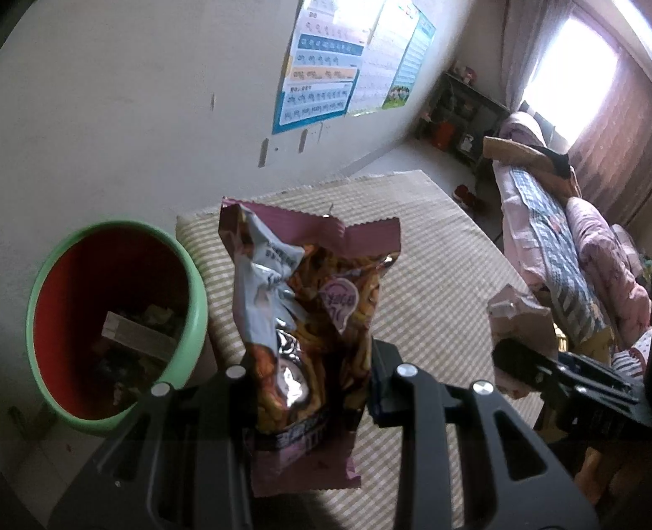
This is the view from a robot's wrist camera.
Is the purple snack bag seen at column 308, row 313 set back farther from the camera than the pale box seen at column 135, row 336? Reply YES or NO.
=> NO
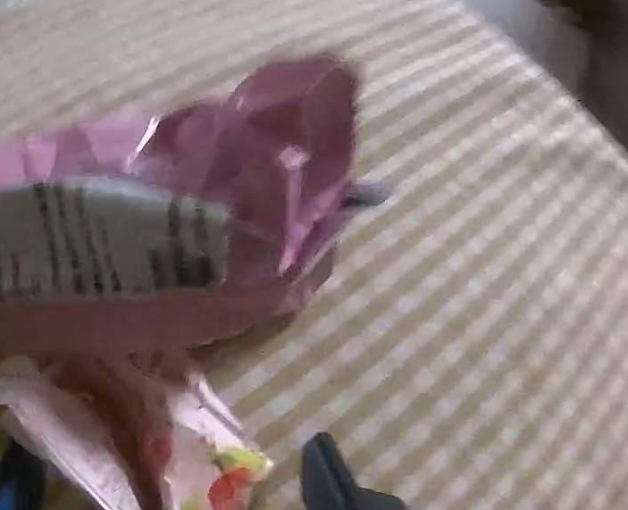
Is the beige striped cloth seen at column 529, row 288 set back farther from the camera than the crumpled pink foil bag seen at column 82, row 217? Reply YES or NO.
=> YES
